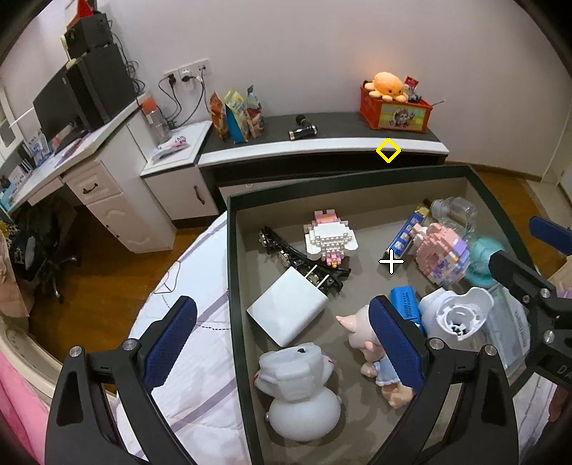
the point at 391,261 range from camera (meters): 0.173
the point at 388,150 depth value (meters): 0.792
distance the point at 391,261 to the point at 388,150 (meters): 0.806
